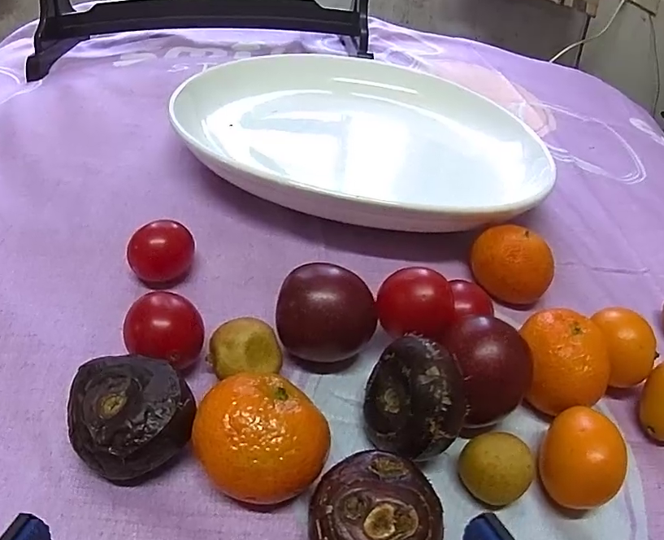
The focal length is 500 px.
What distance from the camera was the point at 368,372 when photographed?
198 mm

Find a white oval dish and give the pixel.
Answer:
[255, 167]

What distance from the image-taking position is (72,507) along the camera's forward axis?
0.133 meters

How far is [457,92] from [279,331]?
0.307m

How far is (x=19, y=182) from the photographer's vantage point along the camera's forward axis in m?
0.268

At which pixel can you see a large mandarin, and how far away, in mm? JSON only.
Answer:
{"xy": [260, 439], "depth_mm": 134}

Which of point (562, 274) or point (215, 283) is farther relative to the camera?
point (562, 274)

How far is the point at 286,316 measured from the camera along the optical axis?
0.184 meters

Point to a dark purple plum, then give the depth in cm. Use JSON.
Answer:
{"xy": [490, 369], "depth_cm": 17.1}

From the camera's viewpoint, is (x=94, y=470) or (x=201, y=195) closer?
(x=94, y=470)

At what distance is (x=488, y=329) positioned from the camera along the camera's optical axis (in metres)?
0.176

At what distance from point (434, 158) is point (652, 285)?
0.570 feet

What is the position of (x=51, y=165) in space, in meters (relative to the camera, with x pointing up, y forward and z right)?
(0.077, 0.285, -0.176)

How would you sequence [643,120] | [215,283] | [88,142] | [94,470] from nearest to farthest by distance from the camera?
[94,470], [215,283], [88,142], [643,120]

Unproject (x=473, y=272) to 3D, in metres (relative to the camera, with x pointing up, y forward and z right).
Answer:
(0.001, 0.250, 0.072)

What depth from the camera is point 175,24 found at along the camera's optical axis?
49.7 cm

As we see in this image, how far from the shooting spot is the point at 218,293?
0.219m

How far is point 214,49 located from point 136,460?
0.465 m

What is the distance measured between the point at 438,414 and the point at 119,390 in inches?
4.04

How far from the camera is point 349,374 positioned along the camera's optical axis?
0.195 meters

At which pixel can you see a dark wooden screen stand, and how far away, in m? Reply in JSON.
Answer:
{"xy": [206, 20], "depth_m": 0.498}
